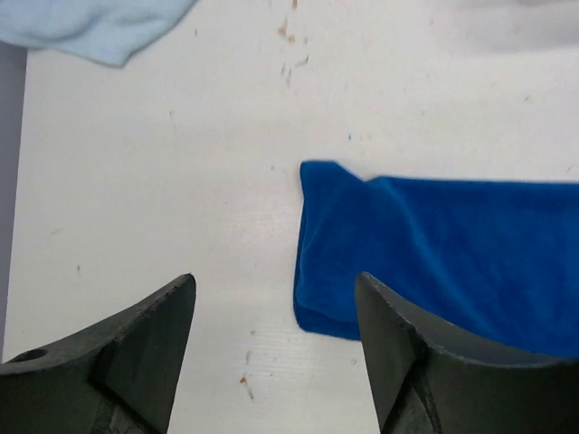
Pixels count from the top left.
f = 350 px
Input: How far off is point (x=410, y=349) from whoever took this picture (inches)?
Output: 3.3
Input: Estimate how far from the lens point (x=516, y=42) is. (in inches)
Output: 12.4
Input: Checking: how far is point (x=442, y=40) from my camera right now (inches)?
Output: 12.8
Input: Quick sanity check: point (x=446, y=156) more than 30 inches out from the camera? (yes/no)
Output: No
